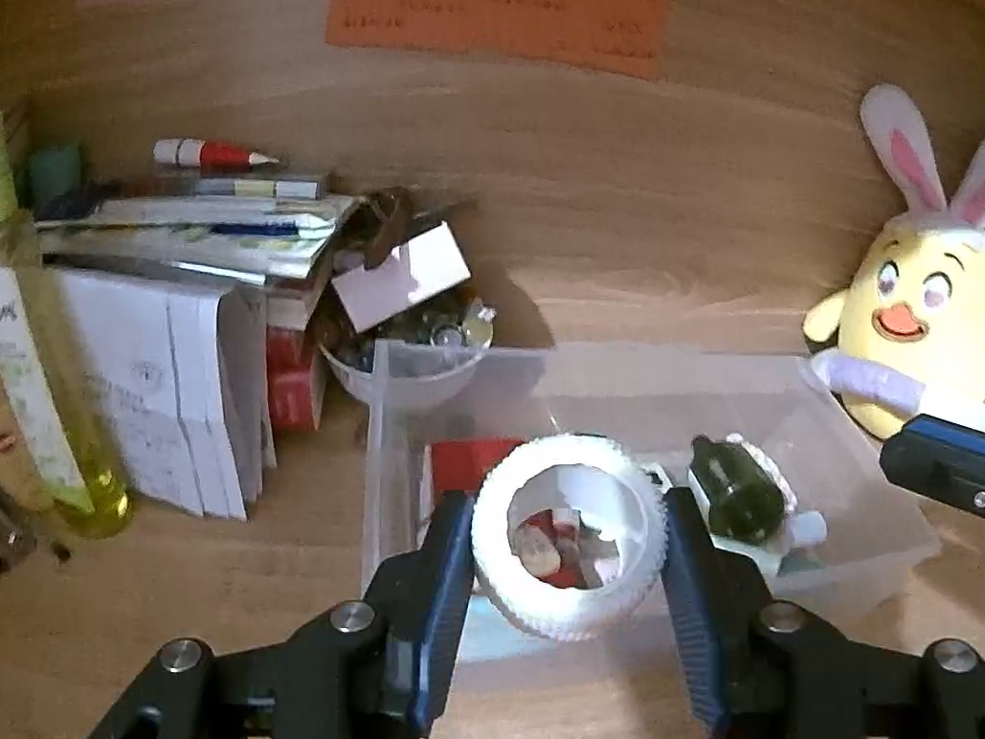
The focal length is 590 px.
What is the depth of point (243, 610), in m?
0.225
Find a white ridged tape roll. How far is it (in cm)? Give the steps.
Pixel: (561, 471)
Endpoints: (497, 465), (637, 606)
Apparent size = √((637 - 497)² + (606 - 465)²) = 199 px
Actual size ≈ 3.7 cm
Distance from the camera = focal length · actual size / apparent size = 590 · 3.7 / 199 = 11.0 cm
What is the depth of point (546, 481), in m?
0.111
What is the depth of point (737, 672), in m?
0.067
